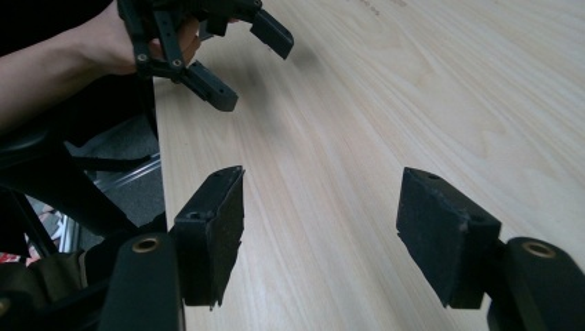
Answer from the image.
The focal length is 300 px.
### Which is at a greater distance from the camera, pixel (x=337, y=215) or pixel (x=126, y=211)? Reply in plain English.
Probably pixel (x=126, y=211).

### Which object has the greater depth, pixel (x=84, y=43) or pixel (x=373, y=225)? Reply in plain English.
Pixel (x=84, y=43), I'd say.

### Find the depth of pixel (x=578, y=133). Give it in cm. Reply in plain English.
18.7 centimeters from the camera.

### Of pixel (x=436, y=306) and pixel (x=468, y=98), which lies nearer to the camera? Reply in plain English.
It's pixel (x=436, y=306).

